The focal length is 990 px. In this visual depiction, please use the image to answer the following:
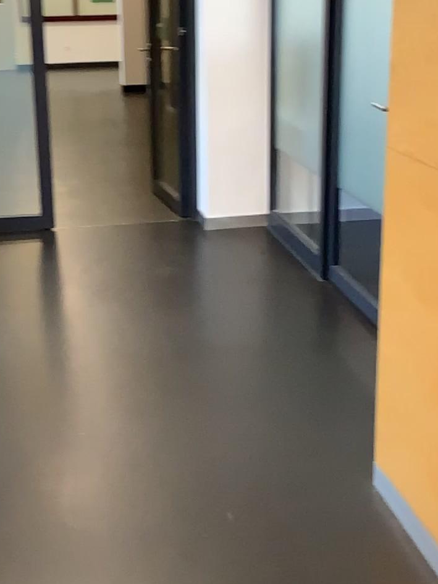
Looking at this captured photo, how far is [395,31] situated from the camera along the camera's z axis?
238 cm

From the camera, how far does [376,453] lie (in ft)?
9.28

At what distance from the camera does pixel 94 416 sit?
3.63 metres

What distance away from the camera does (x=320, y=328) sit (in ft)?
14.5

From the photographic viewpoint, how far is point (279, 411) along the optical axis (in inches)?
145

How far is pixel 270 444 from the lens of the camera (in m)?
3.43

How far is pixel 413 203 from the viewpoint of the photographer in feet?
8.24

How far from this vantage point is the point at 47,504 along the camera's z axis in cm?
305

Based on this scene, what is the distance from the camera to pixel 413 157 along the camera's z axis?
2.48 m
